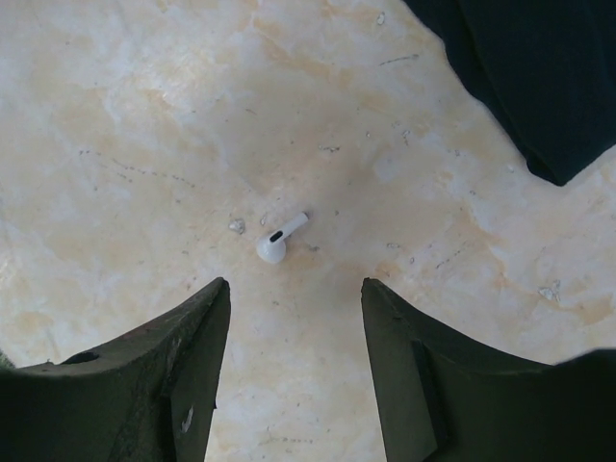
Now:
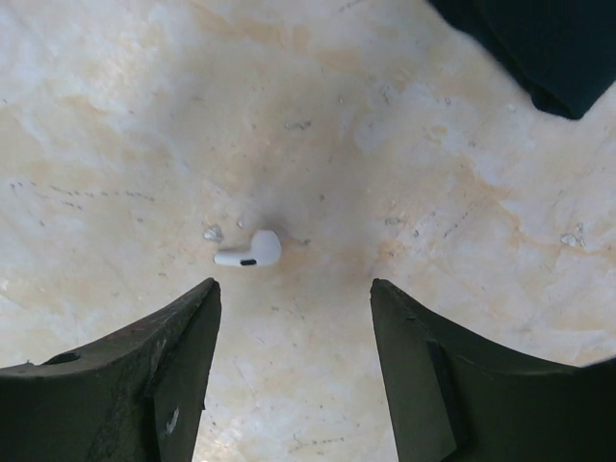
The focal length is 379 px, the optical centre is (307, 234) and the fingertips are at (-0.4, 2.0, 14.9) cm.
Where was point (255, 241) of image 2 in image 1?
[271, 239]
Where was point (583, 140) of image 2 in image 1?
[569, 207]
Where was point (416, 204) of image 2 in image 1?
[416, 234]
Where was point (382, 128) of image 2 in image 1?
[399, 164]
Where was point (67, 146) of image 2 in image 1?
[135, 128]
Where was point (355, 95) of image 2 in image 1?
[381, 133]
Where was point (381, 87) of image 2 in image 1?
[404, 131]
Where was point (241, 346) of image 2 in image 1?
[238, 332]
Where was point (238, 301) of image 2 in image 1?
[244, 290]
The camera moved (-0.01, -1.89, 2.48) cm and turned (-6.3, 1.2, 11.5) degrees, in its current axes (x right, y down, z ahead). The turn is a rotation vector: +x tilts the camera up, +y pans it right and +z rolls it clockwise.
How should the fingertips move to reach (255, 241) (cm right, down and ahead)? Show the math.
In image 1: (271, 239)
Lens distortion: small
Without the rotation = (271, 239) rotated by (6.3, -1.2, -11.5) degrees = (260, 205)
Parallax in y = 205 − 241 = -36 px
Pixels from centre = 205 − 234 = -29 px
Depth = (focal length × move down − pixels from centre × move ahead) ÷ parallax = (379 × (-1.89) − (-29) × 2.48) ÷ (-36) = (-716.31 − (-71.92)) ÷ (-36) = -644.39 ÷ (-36) = 17.9 cm
Right of the camera = (x − centre x) × depth ÷ focal length = (255 − 307) × 17.9 ÷ 379 = -2.5 cm
Down from the camera = (y − centre y) × depth ÷ focal length = (241 − 234) × 17.9 ÷ 379 = 0.3 cm
Offset = (right, down, depth) − fingertips = (-2.5, 0.3, 17.9) − (-0.4, 2.0, 14.9) = (-2.1, -1.7, 3.0) cm
Between the fingers? no
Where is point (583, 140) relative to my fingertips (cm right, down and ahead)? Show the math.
In image 1: (569, 207)
Lens distortion: small
Without the rotation = (569, 207) rotated by (6.3, -1.2, -11.5) degrees = (548, 114)
Parallax in x = 548 − 583 = -35 px
Pixels from centre = 548 − 307 = 241 px
Depth = (focal length × move right − pixels from centre × move ahead) ÷ parallax = (379 × (-0.01) − 241 × 2.48) ÷ (-35) = (-3.79 − 597.68) ÷ (-35) = -601.47 ÷ (-35) = 17.2 cm
Right of the camera ≈ 12.7 cm
Down from the camera ≈ -4.3 cm
Offset = (right, down, depth) − fingertips = (12.7, -4.3, 17.2) − (-0.4, 2.0, 14.9) = (13.1, -6.3, 2.3) cm
Between the fingers? no
